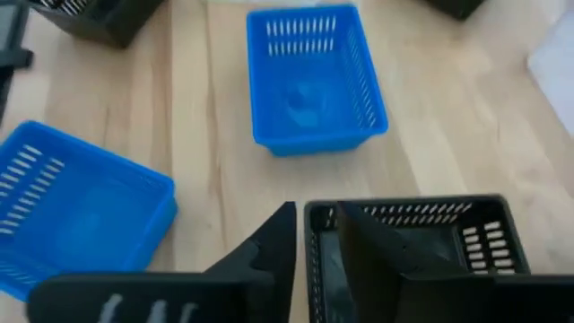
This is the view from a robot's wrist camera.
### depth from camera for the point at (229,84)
326 millimetres

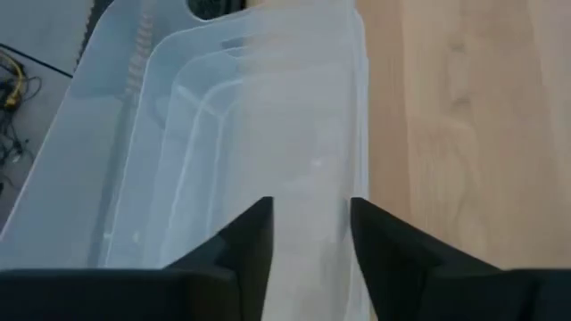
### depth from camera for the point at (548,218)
177 millimetres

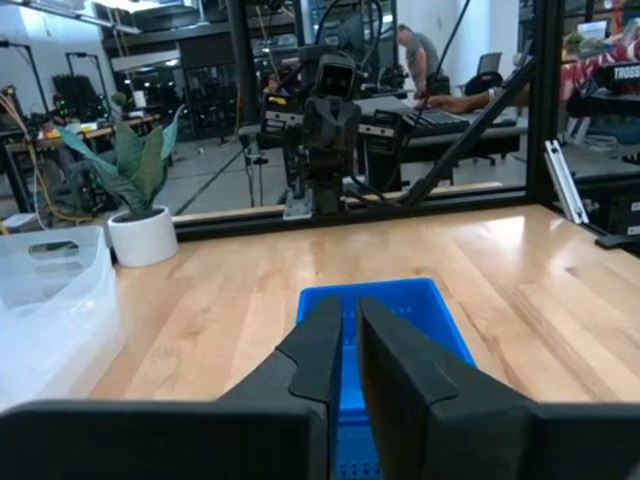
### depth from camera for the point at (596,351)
365 millimetres

